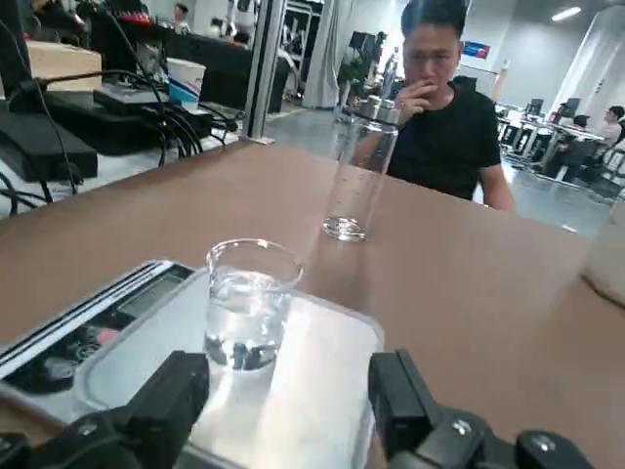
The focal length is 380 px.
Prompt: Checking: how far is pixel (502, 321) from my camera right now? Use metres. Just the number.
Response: 0.391

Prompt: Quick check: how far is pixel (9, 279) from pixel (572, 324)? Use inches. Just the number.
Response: 21.3

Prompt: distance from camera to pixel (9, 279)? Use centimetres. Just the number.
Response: 28.1

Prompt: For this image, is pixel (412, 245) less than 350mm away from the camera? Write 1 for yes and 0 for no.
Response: 0

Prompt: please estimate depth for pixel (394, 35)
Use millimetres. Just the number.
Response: 5683

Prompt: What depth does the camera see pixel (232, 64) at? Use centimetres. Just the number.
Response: 457.2

